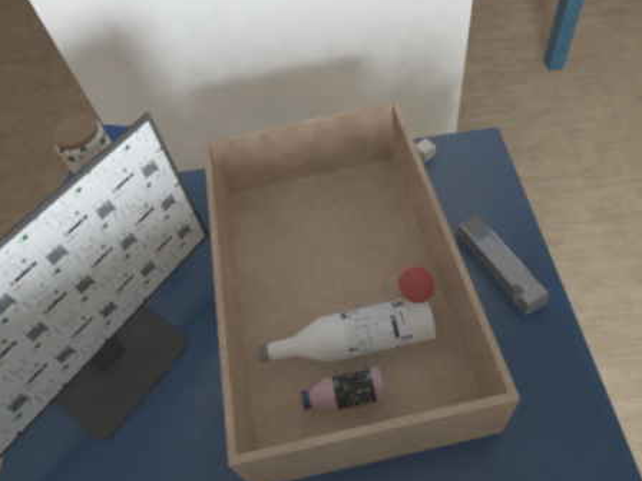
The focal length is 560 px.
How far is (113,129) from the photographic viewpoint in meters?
1.13

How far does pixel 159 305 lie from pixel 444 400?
55.8 centimetres

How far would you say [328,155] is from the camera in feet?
3.91

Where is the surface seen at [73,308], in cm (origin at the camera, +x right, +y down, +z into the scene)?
(-38.3, 10.3, 87.2)

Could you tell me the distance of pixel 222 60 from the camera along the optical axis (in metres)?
1.41

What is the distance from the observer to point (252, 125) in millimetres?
1620

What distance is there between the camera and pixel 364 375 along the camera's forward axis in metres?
0.94

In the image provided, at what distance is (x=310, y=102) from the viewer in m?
1.56

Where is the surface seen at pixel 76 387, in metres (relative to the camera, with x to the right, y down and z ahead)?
(-0.440, 0.260, 1.032)

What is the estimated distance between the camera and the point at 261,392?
1.00 m

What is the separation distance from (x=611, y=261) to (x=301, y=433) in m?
1.24

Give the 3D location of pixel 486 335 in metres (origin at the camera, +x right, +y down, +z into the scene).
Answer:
(0.239, 0.135, 0.837)

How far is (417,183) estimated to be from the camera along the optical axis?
104.7 cm

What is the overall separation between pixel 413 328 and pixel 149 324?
1.627ft

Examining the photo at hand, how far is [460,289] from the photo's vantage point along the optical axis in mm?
918

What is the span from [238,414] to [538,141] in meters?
1.60
